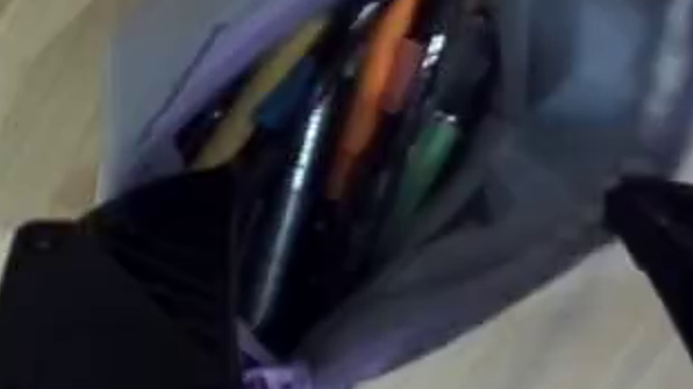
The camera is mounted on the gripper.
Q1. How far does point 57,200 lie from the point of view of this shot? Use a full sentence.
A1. Measured from the camera, point 57,200 is 24.4 centimeters away.

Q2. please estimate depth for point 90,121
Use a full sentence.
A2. The picture puts point 90,121 at a depth of 24.1 centimeters.

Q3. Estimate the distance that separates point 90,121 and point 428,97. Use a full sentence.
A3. The vector from point 90,121 to point 428,97 has a length of 10.4 centimeters.

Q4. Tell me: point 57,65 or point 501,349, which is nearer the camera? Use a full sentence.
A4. For point 57,65 versus point 501,349, closer to the camera is point 57,65.

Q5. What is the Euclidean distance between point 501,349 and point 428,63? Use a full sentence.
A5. The real-world distance between point 501,349 and point 428,63 is approximately 15.9 centimeters.

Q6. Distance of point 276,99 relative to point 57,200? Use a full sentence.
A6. In the real scene, point 57,200 and point 276,99 are separated by 8.8 centimeters, point to point.

